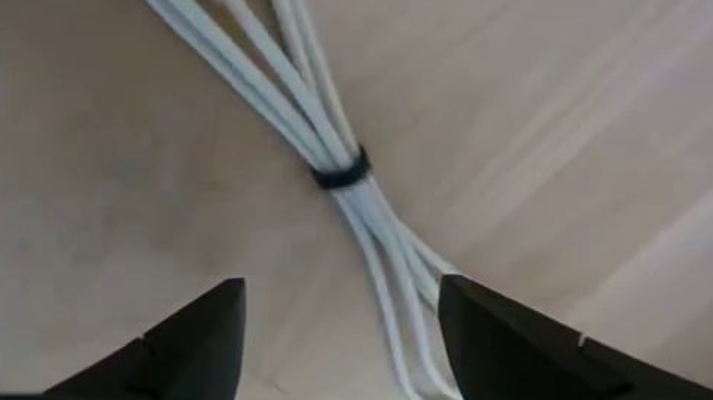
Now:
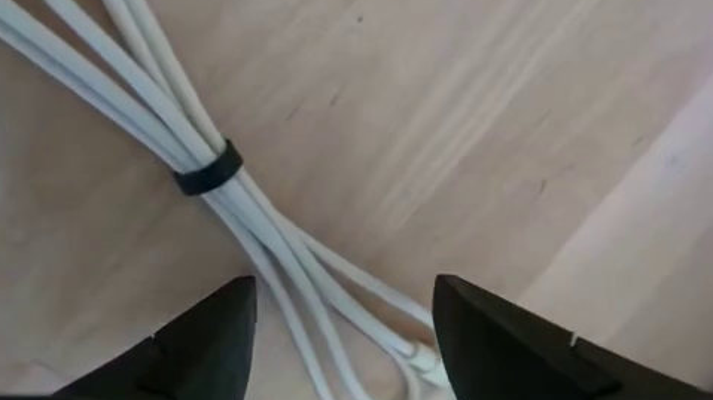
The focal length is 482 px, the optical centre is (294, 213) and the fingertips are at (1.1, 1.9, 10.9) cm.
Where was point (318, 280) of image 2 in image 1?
[413, 271]
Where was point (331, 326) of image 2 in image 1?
[419, 310]
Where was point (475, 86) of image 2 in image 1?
[566, 118]
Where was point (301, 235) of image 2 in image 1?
[406, 231]
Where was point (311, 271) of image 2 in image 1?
[409, 263]
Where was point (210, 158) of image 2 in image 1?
[346, 161]
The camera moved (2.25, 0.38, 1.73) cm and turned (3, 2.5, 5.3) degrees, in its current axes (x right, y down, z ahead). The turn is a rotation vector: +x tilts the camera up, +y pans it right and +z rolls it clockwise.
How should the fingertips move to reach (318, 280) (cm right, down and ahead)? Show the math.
Match in image 1: (413, 271)
Lens distortion: small
Corrected for the turn = (413, 271) rotated by (-3, -2.5, -5.3) degrees = (398, 286)
Parallax in x = 398 - 318 = 80 px
Pixels from centre = 398 - 294 = 104 px
Depth = (focal length * move right - pixels from centre * move ahead) / parallax = (482 * 2.25 - 104 * 1.73) / 80 = (1084.5 - 179.92) / 80 = 904.58 / 80 = 11.3 cm
Right of the camera = (x - centre x) * depth / focal length = (318 - 294) * 11.3 / 482 = 0.6 cm
Down from the camera = (y - centre y) * depth / focal length = (280 - 213) * 11.3 / 482 = 1.6 cm
From the fingertips = (right, down, depth) - fingertips = (0.6, 1.6, 11.3) - (1.1, 1.9, 10.9) = (-0.5, -0.3, 0.4) cm
If I closed now, would that point be between the fingertips? yes
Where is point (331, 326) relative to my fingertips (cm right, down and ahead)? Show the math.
Match in image 1: (419, 310)
Lens distortion: small
Corrected for the turn = (419, 310) rotated by (-3, -2.5, -5.3) degrees = (408, 324)
Parallax in x = 408 - 331 = 77 px
Pixels from centre = 408 - 294 = 114 px
Depth = (focal length * move right - pixels from centre * move ahead) / parallax = (482 * 2.25 - 114 * 1.73) / 77 = (1084.5 - 197.22) / 77 = 887.28 / 77 = 11.5 cm
Right of the camera = (x - centre x) * depth / focal length = (331 - 294) * 11.5 / 482 = 0.9 cm
Down from the camera = (y - centre y) * depth / focal length = (326 - 213) * 11.5 / 482 = 2.7 cm
From the fingertips = (right, down, depth) - fingertips = (0.9, 2.7, 11.5) - (1.1, 1.9, 10.9) = (-0.2, 0.8, 0.6) cm
If I closed now, would that point be between the fingertips? maybe
